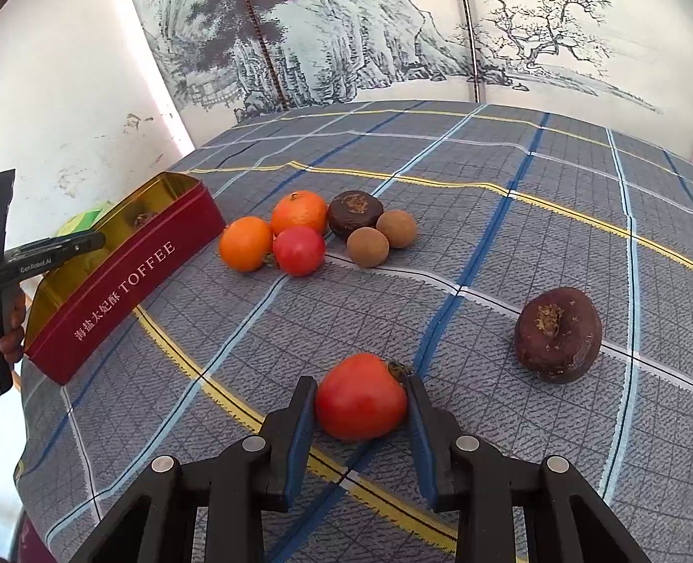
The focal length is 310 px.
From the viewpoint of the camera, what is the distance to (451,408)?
0.374 ft

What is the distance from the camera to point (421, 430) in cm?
8.2

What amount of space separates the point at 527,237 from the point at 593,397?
11.1cm

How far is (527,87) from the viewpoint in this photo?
16.98 inches

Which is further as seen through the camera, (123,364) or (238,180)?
(238,180)

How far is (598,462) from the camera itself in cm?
7.6

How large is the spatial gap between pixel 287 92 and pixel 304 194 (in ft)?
2.200

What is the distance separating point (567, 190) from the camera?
0.666ft

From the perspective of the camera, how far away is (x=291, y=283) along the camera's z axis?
19.0 cm

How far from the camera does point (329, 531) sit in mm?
88

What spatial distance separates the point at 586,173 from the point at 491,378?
9.62 inches

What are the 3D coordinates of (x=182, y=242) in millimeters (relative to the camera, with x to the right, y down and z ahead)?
(-142, -35, 239)

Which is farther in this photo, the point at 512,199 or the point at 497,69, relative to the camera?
the point at 497,69

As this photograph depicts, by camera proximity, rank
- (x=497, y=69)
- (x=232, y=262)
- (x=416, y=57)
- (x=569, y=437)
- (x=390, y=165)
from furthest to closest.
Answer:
(x=416, y=57) > (x=497, y=69) > (x=390, y=165) > (x=232, y=262) > (x=569, y=437)

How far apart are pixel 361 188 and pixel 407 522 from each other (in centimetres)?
24.2

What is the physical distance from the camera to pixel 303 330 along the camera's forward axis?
6.38 inches

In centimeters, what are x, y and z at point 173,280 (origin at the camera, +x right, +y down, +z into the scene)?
(-14.6, -0.3, 23.2)

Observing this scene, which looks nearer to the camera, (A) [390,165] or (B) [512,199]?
(B) [512,199]

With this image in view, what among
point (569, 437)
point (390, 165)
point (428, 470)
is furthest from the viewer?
point (390, 165)

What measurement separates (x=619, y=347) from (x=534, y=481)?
0.101 m

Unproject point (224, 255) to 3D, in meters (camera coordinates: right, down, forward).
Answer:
(-0.082, -0.018, 0.198)

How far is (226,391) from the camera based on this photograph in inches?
5.68

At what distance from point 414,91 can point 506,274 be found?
58.6 centimetres
